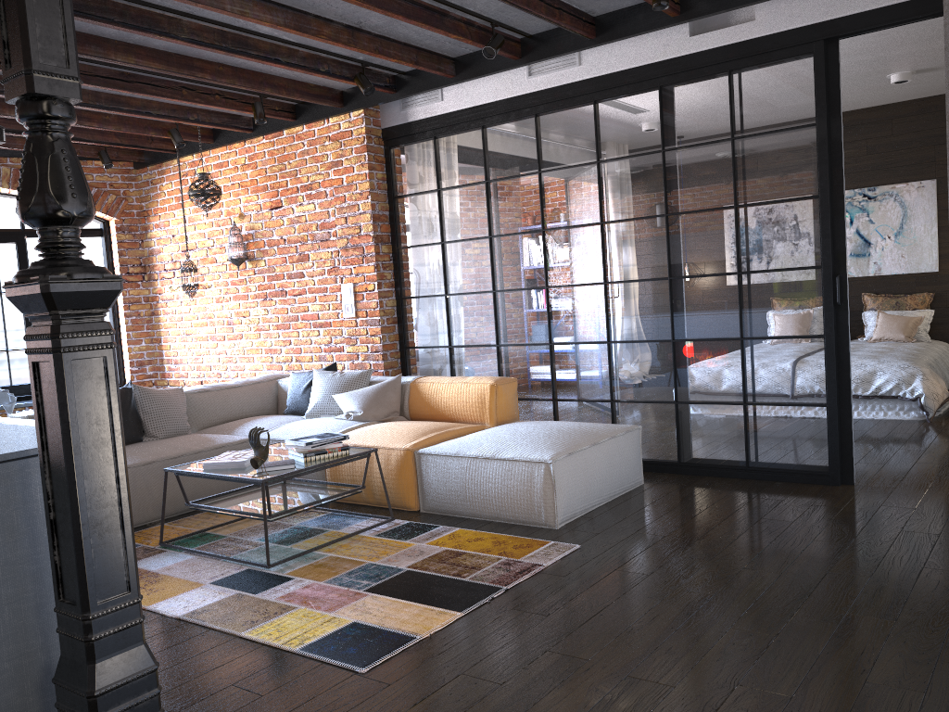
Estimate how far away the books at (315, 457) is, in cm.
419.0
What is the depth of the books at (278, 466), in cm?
394.7
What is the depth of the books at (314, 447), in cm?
420.8
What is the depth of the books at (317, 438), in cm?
418.7
